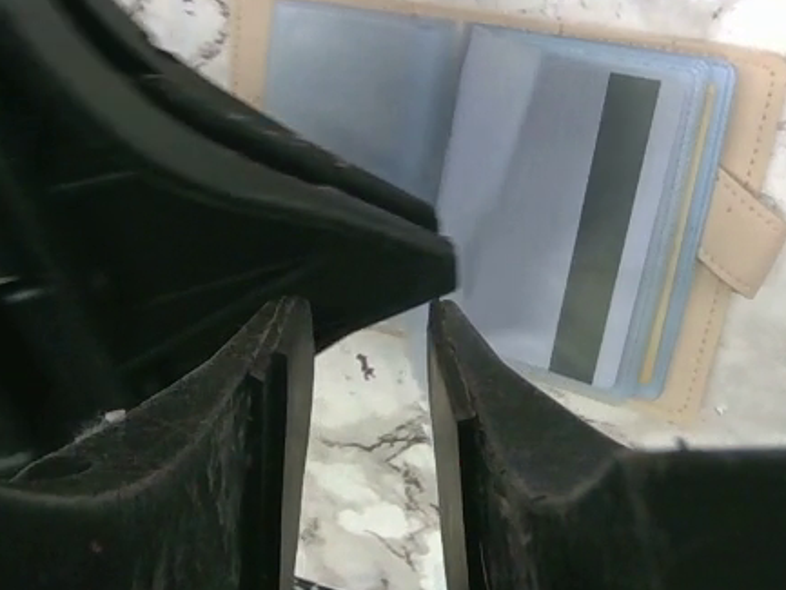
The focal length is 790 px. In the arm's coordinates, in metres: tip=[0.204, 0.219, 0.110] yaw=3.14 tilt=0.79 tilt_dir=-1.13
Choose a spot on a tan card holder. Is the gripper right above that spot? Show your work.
Tan card holder: at (739, 244)
Where the gripper would land: (426, 278)
Offset right in the image ≈ 0.064 m
Offset up in the image ≈ -0.001 m
Image right, in the arm's axes = (cos(yaw), sin(yaw)) = (cos(3.14), sin(3.14)) = (-1.000, 0.002)
Image up, in the arm's axes = (-sin(yaw), cos(yaw)) = (-0.002, -1.000)
Move = offset right * image right + offset up * image up = 0.064 * (-1.000, 0.002) + (-0.001) * (-0.002, -1.000) = (-0.064, 0.001) m
Goal = tip + move = (0.204, 0.219) + (-0.064, 0.001) = (0.140, 0.220) m
Distance to move = sqrt((-0.064)^2 + 0.001^2) = 0.064 m
Lined up (within 0.02 m)? 0.064 >= 0.02, so no
